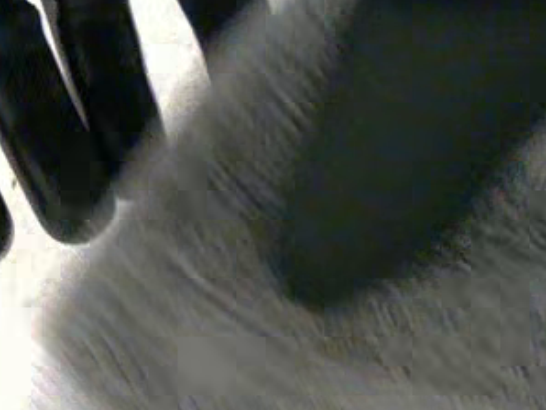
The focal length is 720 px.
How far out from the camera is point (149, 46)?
59.4 centimetres

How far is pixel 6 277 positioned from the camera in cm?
54.4

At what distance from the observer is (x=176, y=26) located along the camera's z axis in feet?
1.98

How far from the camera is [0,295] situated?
542mm
